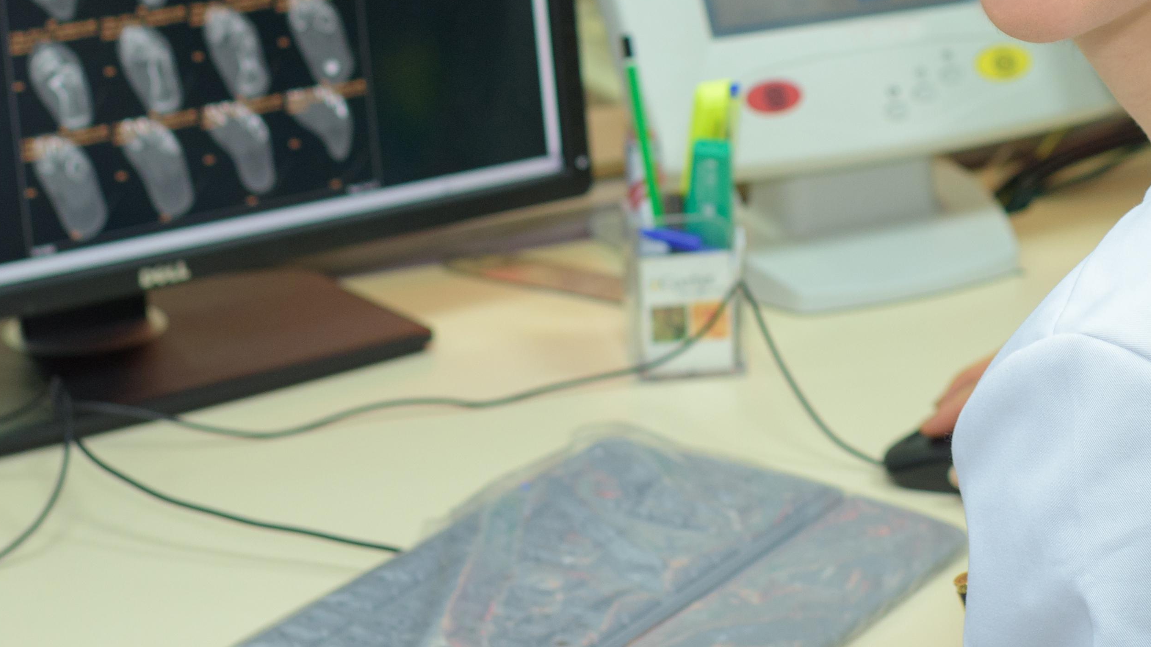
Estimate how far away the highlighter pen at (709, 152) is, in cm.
140.6
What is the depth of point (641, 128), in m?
1.426
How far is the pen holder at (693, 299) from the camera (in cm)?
139.5
